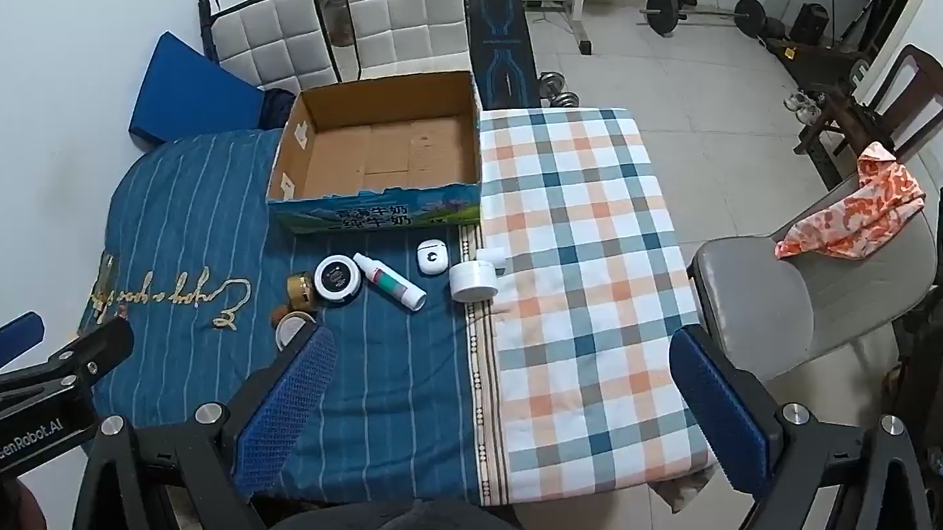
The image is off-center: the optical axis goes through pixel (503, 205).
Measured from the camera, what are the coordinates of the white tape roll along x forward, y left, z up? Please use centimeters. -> (54.1, 3.5, -9.2)
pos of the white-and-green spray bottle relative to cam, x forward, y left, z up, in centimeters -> (56.6, 16.0, -10.2)
